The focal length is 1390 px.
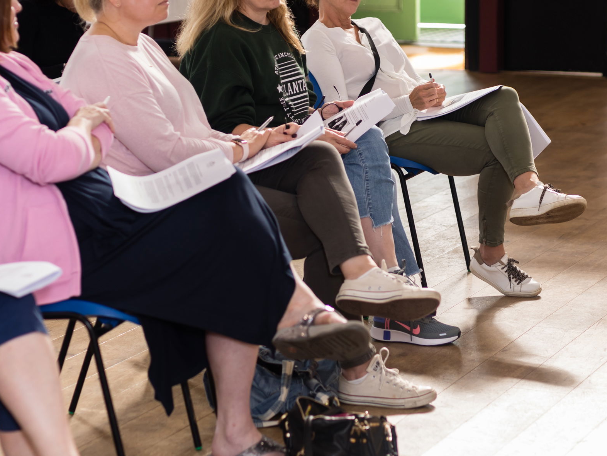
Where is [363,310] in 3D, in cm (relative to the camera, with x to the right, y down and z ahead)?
(15, 20, 342)

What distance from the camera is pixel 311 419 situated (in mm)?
3054

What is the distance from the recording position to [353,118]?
12.8ft

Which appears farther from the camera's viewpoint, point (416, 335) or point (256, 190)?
point (416, 335)

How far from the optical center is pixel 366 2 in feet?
37.7

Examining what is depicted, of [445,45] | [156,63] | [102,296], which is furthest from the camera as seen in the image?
[445,45]

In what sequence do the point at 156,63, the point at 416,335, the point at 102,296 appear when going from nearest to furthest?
the point at 102,296 < the point at 156,63 < the point at 416,335

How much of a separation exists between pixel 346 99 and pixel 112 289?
149 centimetres

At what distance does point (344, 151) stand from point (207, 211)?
0.99m

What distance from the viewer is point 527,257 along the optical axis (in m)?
5.11

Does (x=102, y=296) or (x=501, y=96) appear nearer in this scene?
(x=102, y=296)

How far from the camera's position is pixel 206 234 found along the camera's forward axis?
9.78ft

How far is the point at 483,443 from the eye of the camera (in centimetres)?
339

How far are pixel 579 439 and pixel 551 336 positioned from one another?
0.83 m

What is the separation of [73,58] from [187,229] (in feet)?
2.31

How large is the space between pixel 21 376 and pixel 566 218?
244 cm

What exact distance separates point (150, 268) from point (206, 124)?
73 cm

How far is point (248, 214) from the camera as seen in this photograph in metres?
3.01

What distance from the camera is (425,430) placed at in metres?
3.47

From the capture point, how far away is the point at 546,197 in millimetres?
4432

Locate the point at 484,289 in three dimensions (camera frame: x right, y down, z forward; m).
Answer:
(0.61, 0.21, 4.72)

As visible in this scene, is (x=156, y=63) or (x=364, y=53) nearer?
(x=156, y=63)

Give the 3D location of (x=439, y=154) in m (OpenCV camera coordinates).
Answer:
(0.44, -0.24, 4.52)
